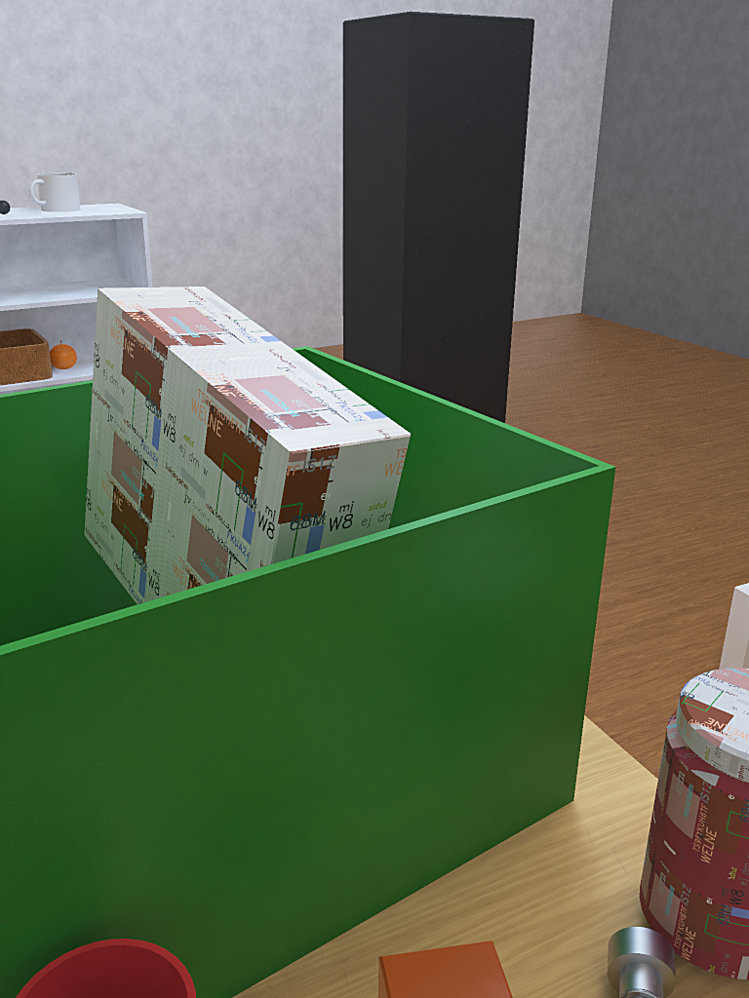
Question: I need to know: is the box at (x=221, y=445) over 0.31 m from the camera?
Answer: Yes.

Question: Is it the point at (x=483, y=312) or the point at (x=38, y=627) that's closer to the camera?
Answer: The point at (x=38, y=627).

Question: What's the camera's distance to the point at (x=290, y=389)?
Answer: 0.45 m.

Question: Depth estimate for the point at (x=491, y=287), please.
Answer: 2.46 m.

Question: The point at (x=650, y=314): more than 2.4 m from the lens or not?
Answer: Yes.

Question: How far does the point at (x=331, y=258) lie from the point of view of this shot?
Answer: 4.38 m.

